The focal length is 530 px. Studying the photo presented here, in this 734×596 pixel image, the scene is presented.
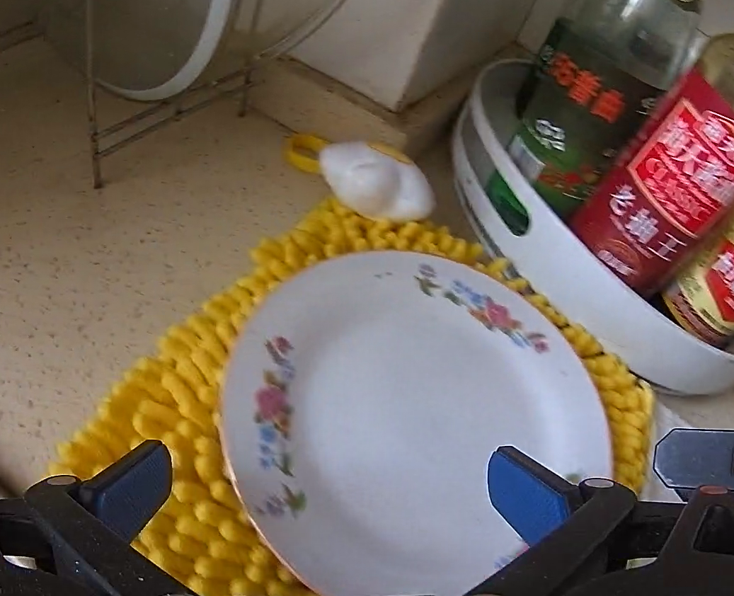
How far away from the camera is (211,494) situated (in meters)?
0.167

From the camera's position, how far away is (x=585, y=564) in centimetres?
6.9

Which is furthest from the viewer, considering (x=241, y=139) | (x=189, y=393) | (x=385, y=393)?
(x=241, y=139)

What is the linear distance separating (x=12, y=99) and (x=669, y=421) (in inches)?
18.57

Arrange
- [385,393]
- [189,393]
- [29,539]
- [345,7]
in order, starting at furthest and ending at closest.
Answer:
[345,7] → [385,393] → [189,393] → [29,539]

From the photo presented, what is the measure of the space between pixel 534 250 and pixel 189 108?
8.29 inches

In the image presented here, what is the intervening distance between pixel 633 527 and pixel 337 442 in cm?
13.1

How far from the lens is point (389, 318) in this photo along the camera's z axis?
0.239 metres

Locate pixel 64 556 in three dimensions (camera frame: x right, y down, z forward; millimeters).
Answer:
(-47, 40, 65)

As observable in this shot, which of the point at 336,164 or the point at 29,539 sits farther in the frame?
the point at 336,164

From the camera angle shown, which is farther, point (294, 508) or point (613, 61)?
point (613, 61)

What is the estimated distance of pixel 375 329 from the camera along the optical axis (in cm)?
23.4

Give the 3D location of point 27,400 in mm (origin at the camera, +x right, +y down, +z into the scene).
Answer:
(-137, 40, 179)

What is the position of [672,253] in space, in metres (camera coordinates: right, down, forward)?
(0.152, -0.024, 0.230)

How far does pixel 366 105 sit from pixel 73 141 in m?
0.180

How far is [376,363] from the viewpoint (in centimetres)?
22.4

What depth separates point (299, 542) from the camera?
6.35 inches

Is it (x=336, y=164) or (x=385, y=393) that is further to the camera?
(x=336, y=164)

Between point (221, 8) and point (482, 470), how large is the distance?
0.215 metres

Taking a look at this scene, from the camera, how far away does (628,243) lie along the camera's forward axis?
0.238 meters

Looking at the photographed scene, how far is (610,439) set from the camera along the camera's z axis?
237 mm

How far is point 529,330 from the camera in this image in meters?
0.252

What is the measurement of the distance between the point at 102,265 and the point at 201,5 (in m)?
0.129
